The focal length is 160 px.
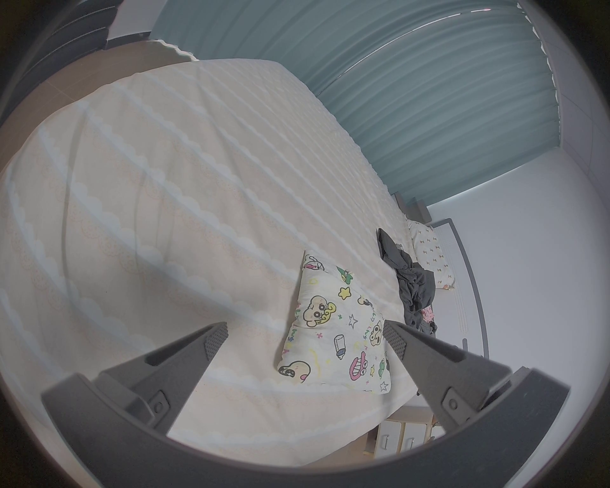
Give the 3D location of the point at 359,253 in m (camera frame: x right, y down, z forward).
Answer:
(0.157, 0.026, 0.448)

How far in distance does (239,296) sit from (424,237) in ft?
5.364

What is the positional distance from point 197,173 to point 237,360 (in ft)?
0.771

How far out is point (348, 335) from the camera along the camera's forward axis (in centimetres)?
21.3

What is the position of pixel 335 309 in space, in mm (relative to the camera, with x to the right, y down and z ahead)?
(45, 93, 222)

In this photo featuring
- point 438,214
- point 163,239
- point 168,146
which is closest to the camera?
point 163,239

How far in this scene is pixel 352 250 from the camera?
0.422 metres

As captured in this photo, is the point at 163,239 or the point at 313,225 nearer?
the point at 163,239

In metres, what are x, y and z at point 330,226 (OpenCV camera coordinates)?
(0.061, -0.040, 0.378)

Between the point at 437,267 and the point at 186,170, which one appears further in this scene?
the point at 437,267

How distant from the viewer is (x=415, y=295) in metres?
0.610

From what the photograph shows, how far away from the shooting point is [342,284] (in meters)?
0.256

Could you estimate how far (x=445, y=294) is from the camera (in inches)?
44.20

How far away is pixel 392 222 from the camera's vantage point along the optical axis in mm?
918

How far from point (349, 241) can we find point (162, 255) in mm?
391

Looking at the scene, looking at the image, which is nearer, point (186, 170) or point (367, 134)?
point (186, 170)

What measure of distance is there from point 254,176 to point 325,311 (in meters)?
0.240

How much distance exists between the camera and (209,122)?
0.725ft

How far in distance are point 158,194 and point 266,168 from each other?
19.2cm

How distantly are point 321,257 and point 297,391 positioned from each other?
215 millimetres

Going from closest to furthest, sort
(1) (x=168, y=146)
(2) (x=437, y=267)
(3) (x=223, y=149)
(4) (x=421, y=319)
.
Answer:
(1) (x=168, y=146), (3) (x=223, y=149), (4) (x=421, y=319), (2) (x=437, y=267)

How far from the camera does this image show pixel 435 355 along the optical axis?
1.82 inches

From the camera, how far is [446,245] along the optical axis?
132.4cm
